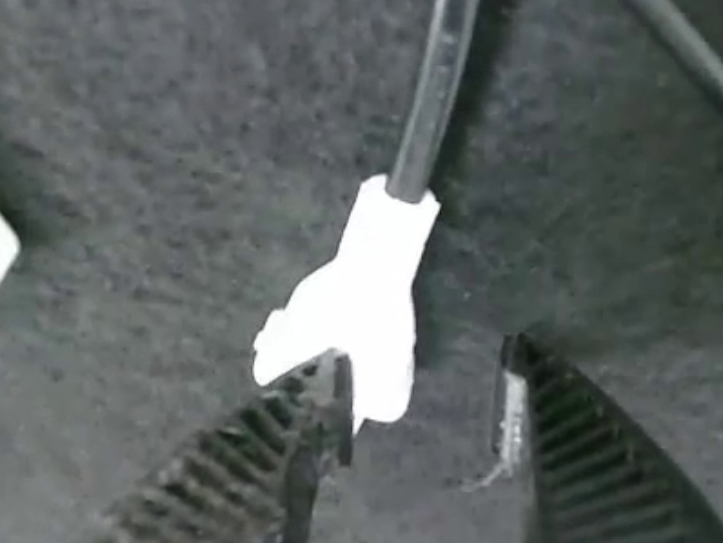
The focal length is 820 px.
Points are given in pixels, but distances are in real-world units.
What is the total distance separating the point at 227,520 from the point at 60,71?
6.0 centimetres

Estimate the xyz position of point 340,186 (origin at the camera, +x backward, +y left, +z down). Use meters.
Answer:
(-0.114, 0.003, -0.012)

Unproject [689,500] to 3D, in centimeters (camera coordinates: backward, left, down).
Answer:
(-9.4, -3.8, 2.6)

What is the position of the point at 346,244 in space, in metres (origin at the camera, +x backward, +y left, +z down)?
(-0.119, 0.002, -0.004)

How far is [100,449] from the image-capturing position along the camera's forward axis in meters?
0.16

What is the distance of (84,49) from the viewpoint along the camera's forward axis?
0.10 m

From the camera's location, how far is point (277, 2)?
0.319 feet

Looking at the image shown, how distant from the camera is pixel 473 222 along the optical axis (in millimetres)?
114

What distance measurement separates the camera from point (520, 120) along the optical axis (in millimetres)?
103

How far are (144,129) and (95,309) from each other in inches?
1.52

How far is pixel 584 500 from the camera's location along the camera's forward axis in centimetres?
9.5

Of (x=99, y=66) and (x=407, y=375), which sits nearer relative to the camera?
(x=99, y=66)

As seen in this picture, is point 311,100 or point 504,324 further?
point 504,324

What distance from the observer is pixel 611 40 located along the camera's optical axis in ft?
0.31

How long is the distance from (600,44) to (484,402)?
0.07 m

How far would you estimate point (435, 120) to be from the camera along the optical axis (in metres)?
0.10

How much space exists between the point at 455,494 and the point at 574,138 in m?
0.08

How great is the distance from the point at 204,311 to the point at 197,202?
2.2cm

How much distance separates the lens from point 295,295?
128mm

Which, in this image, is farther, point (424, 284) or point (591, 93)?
point (424, 284)

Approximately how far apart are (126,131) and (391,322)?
0.05 meters
